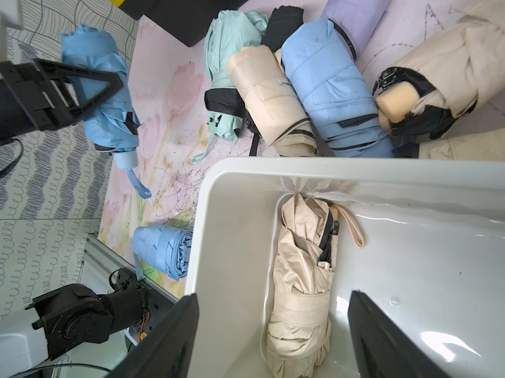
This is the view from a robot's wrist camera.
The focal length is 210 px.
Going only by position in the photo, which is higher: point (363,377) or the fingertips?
The fingertips are higher in the photo.

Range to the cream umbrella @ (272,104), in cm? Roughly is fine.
Estimated at 22 cm.

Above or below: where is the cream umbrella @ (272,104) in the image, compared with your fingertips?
The cream umbrella @ (272,104) appears above the fingertips in the image.

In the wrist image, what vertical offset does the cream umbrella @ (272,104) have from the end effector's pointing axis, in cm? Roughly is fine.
Offset is 6 cm up.

